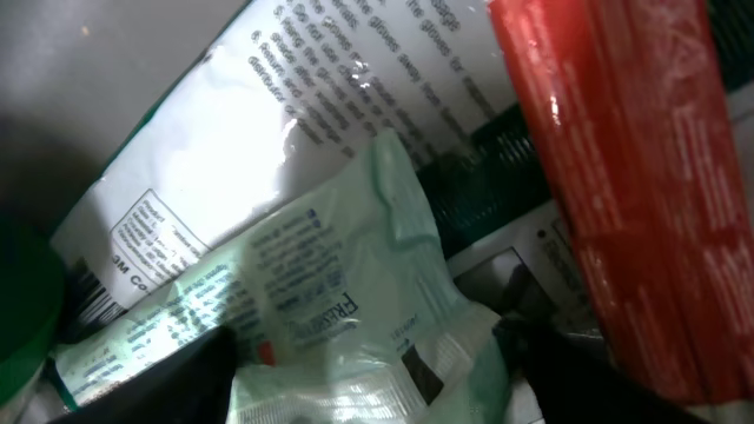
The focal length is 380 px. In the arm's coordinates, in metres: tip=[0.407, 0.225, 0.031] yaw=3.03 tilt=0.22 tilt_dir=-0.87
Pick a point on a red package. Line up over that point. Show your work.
Red package: pixel (624, 177)
Spot straight below the gripper: (376, 347)
Offset right in the picture: about 0.044 m
Offset up in the picture: about 0.048 m
Picture right, in the arm's axes = (cos(yaw), sin(yaw)) = (cos(3.03), sin(3.03)) = (-0.994, 0.111)
Picture up, in the arm's axes = (-sin(yaw), cos(yaw)) = (-0.111, -0.994)
Move = offset right * picture right + offset up * picture up = 0.044 * (-0.994, 0.111) + 0.048 * (-0.111, -0.994) = (-0.049, -0.043) m
Goal = tip + move = (0.407, 0.225) + (-0.049, -0.043) = (0.358, 0.182) m
Distance to move = sqrt((-0.049)^2 + (-0.043)^2) = 0.065 m
Lined up before the move (within 0.02 m)? 0.065 >= 0.02, so no
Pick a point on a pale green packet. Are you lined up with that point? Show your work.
Pale green packet: pixel (342, 306)
Spot straight below the gripper: (376, 347)
Offset right in the picture: about -0.004 m
Offset up in the picture: about 0.020 m
Picture right, in the arm's axes = (cos(yaw), sin(yaw)) = (cos(3.03), sin(3.03)) = (-0.994, 0.111)
Picture up, in the arm's axes = (-sin(yaw), cos(yaw)) = (-0.111, -0.994)
Move = offset right * picture right + offset up * picture up = -0.004 * (-0.994, 0.111) + 0.020 * (-0.111, -0.994) = (0.002, -0.020) m
Goal = tip + move = (0.407, 0.225) + (0.002, -0.020) = (0.409, 0.205) m
Distance to move = sqrt(0.002^2 + (-0.020)^2) = 0.02010 m
Lined up (within 0.02 m)? 0.02010 >= 0.02, so no
